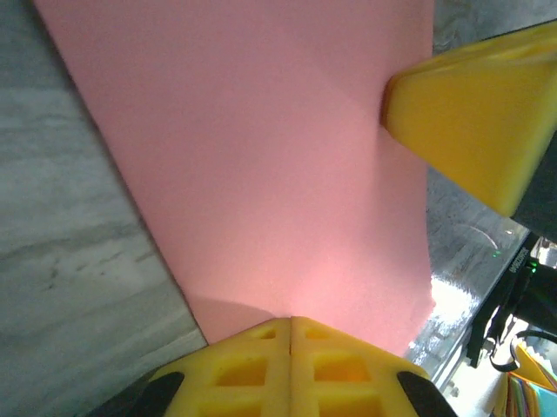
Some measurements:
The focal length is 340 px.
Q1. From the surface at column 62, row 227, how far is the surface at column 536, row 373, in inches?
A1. 31.5

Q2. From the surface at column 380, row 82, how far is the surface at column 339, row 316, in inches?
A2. 2.9

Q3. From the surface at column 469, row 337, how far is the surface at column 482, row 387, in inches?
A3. 8.8

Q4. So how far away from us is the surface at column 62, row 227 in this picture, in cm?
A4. 4.7

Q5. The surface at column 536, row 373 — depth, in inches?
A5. 24.0

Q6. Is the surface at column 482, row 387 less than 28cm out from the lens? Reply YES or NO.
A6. NO

